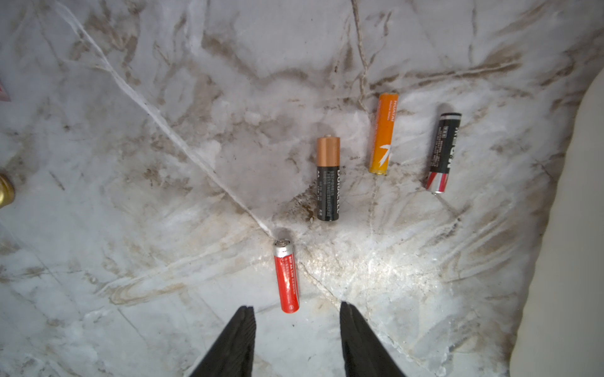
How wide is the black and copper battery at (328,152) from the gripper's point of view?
1.4 cm.

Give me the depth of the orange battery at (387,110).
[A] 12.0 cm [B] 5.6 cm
[A]

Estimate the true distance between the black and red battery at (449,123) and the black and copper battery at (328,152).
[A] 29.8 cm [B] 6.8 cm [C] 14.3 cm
[B]

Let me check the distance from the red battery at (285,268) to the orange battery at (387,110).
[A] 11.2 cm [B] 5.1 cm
[A]

